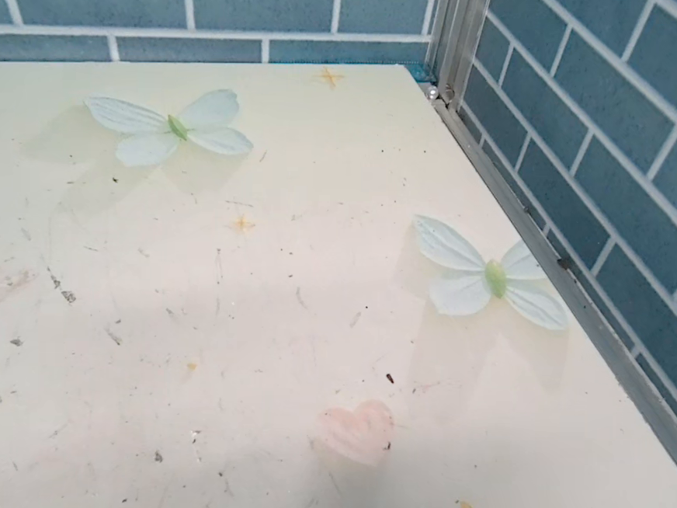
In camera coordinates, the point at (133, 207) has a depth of 33 cm.
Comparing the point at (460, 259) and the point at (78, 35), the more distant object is the point at (78, 35).
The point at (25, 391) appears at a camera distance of 24 cm.
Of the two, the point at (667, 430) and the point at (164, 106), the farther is the point at (164, 106).
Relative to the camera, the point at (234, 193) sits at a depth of 35 cm.
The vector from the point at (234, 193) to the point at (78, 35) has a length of 21 cm.
